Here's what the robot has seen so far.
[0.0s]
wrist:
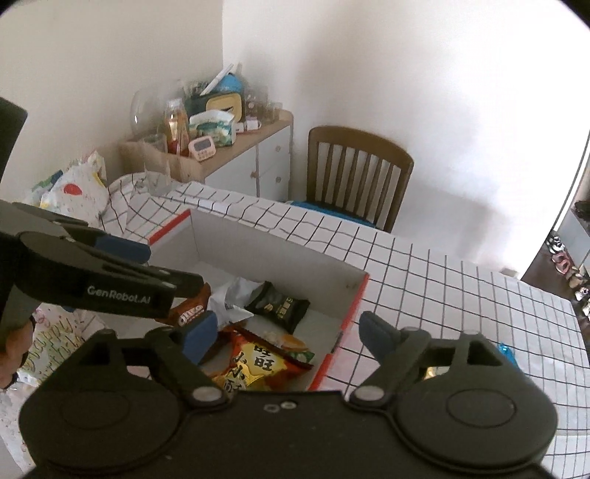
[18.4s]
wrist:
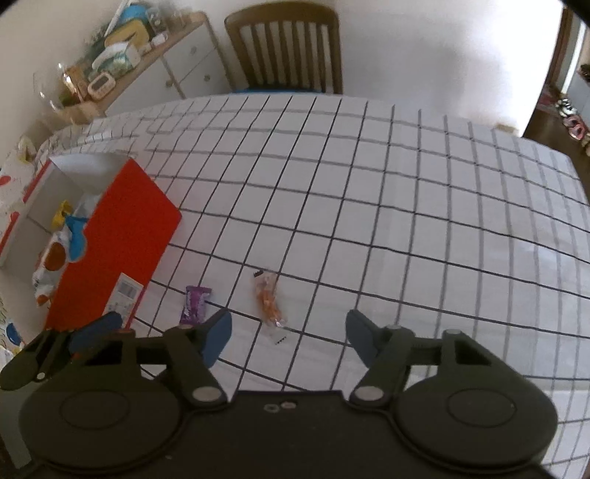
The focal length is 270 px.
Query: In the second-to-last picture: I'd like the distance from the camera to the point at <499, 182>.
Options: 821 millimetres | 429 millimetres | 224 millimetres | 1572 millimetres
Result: 821 millimetres
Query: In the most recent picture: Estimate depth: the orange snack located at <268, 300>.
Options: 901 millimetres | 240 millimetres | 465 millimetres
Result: 240 millimetres
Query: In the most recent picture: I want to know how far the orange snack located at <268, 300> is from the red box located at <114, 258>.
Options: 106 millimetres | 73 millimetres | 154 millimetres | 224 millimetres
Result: 154 millimetres
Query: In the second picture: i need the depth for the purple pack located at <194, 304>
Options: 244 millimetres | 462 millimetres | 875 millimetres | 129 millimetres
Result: 244 millimetres
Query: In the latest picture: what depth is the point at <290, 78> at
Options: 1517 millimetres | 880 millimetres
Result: 880 millimetres
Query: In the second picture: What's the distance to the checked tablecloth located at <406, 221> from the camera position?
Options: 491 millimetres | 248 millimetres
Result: 248 millimetres
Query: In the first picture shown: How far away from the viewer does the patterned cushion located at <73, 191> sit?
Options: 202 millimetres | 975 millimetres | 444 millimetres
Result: 444 millimetres
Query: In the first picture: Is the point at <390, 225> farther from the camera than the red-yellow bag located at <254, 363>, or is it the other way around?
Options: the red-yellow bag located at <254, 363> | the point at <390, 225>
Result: the point at <390, 225>
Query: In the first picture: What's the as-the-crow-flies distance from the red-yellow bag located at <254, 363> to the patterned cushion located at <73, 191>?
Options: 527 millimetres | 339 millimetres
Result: 527 millimetres
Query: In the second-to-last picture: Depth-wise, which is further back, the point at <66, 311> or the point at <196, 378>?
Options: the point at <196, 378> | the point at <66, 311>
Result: the point at <66, 311>
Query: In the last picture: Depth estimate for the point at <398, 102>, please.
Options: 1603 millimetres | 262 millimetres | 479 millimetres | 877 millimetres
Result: 877 millimetres
